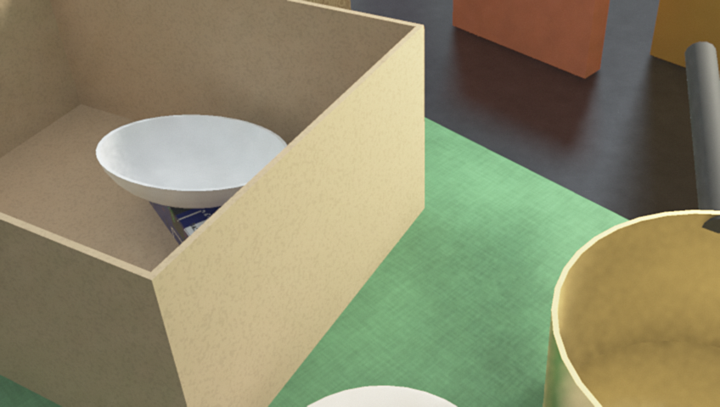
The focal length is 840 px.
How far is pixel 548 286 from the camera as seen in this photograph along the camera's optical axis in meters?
0.634

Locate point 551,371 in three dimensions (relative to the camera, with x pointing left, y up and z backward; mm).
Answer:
(-104, -92, -459)

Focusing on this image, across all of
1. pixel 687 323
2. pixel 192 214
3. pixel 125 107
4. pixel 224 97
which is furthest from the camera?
pixel 125 107

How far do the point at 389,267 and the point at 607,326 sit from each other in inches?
6.95

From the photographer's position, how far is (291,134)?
741 mm

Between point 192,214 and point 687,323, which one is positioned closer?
point 687,323

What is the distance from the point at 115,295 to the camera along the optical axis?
43.8cm

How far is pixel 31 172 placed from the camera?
78.2 centimetres

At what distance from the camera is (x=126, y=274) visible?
1.377 ft

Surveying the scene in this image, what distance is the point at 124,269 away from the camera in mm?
418

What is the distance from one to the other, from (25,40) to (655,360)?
619 millimetres

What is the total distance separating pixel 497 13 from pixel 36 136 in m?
1.852

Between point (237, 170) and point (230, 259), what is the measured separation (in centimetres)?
24.3

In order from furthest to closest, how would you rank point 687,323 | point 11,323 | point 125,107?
point 125,107, point 687,323, point 11,323

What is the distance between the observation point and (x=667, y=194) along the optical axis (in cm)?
191.7

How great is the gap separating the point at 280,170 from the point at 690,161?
173.9 cm

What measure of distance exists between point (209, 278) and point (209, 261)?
0.035 feet

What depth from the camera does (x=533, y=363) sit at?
0.576 metres

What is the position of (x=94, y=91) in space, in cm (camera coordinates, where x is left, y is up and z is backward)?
(26.9, 11.3, -85.1)

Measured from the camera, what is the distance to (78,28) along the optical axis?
0.806 metres

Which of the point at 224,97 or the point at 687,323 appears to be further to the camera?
the point at 224,97

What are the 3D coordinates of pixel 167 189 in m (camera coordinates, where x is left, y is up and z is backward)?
(0.136, 0.010, -0.596)
